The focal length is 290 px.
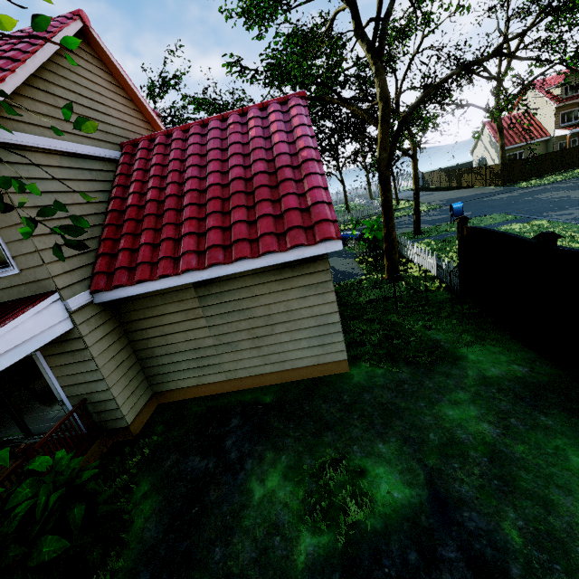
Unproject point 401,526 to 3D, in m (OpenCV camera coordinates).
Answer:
(1.43, 3.03, 3.70)

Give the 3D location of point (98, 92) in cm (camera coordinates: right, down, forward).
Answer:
(-508, -522, 768)

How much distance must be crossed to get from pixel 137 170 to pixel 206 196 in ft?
7.79

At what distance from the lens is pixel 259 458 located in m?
5.23

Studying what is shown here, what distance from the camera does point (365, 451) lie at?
15.9ft

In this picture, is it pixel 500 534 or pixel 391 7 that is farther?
pixel 391 7

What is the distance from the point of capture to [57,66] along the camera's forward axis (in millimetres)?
6445

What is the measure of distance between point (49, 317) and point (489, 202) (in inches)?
1119

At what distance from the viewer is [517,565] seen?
307 cm

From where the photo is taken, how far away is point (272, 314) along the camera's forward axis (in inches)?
257

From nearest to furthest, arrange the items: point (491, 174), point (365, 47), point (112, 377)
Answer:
point (112, 377)
point (365, 47)
point (491, 174)

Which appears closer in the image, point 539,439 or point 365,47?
point 539,439

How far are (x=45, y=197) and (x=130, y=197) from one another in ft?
5.76

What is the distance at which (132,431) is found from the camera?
21.2 feet

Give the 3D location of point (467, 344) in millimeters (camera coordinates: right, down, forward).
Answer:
(4121, 1269, 6711)

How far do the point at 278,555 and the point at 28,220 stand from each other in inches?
181

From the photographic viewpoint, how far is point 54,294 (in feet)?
17.4

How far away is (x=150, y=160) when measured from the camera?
7660 mm

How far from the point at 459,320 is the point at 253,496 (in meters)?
6.61

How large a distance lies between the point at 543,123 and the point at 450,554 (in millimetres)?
45975

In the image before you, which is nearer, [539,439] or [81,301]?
[539,439]

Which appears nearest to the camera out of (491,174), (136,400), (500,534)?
(500,534)

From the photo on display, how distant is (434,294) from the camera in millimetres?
9625
